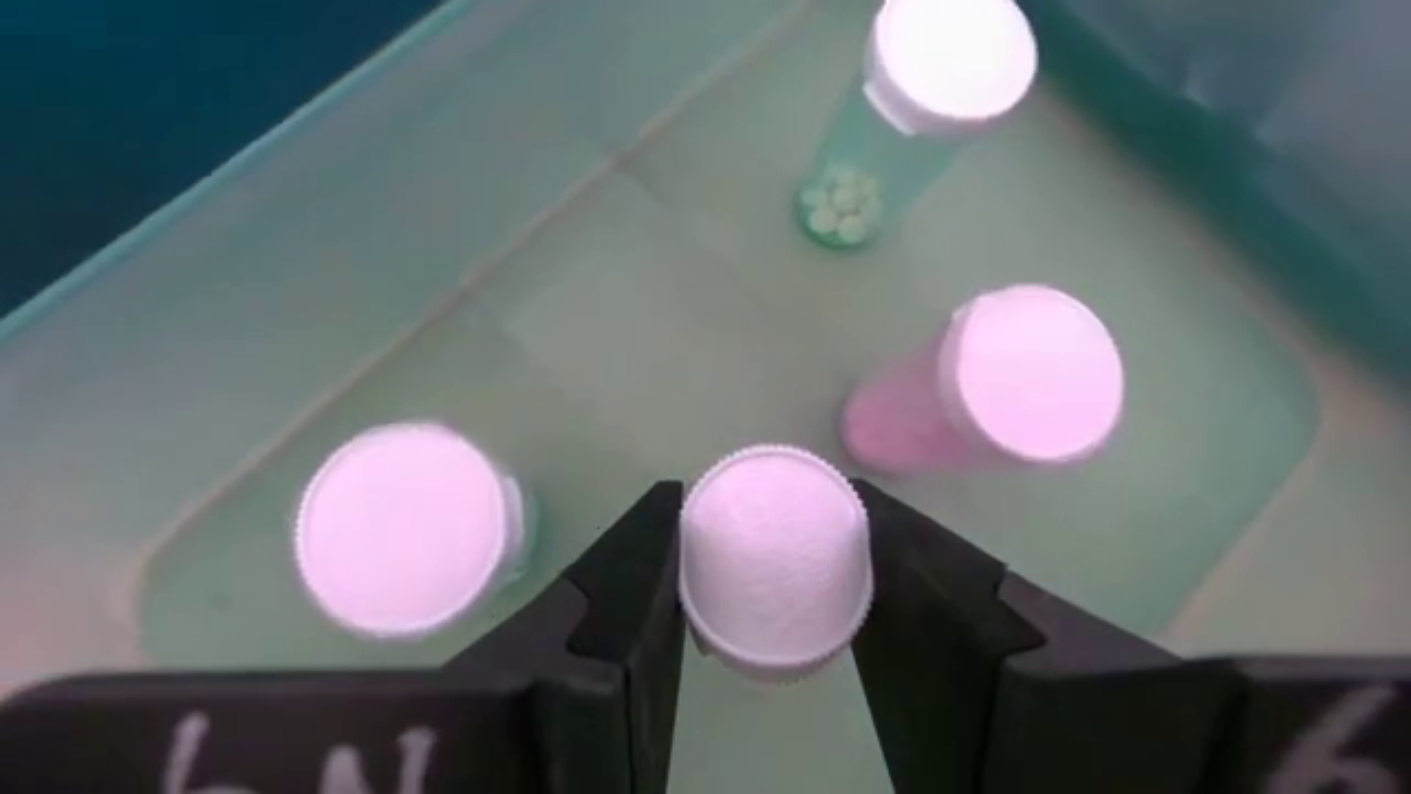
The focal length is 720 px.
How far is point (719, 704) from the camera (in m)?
0.141
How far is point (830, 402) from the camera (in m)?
0.154
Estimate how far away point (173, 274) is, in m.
0.147
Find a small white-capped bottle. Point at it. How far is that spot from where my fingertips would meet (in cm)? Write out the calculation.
Where the fingertips would meet: pixel (774, 520), depth: about 10.9 cm
Small white-capped bottle: pixel (770, 559), depth: about 8.1 cm
Ahead = object depth - fingertip depth = 8.1 - 10.9 = -2.8 cm
Right of the fingertips: about -0.3 cm
Down from the fingertips: about 0.0 cm
Straight-line distance = sqrt(ahead^2 + right^2 + down^2) = sqrt((-2.8)^2 + (-0.3)^2 + 0.0^2) = 2.8 cm
